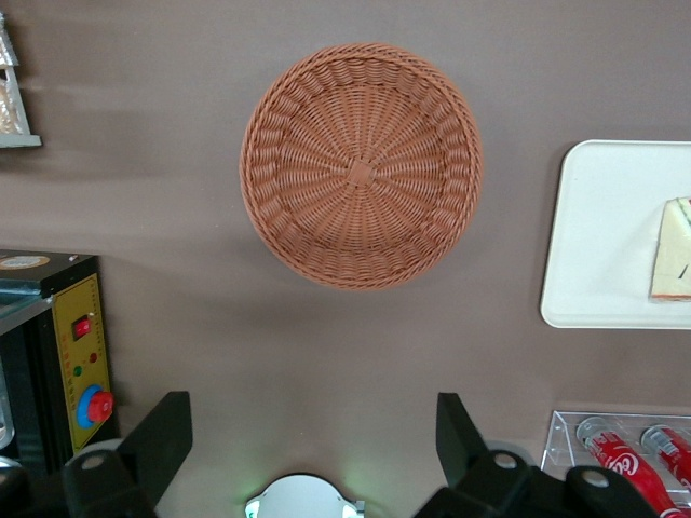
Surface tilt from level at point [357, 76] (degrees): 57
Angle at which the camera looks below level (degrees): 74
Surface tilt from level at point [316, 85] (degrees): 56
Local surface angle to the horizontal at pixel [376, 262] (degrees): 49
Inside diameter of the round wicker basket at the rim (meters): 0.273
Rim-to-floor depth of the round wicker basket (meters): 0.046
